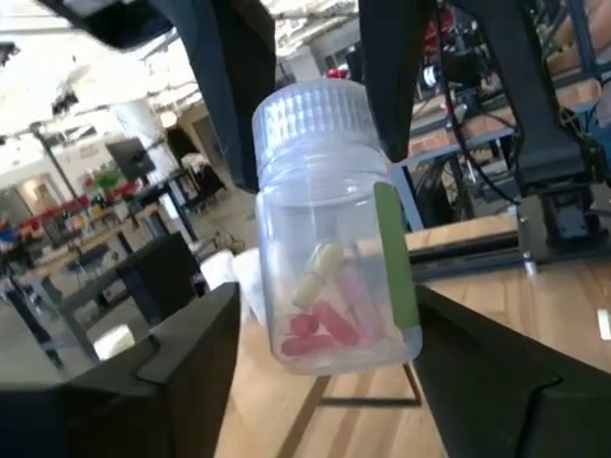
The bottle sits 1 inch from the gripper's fingertips.
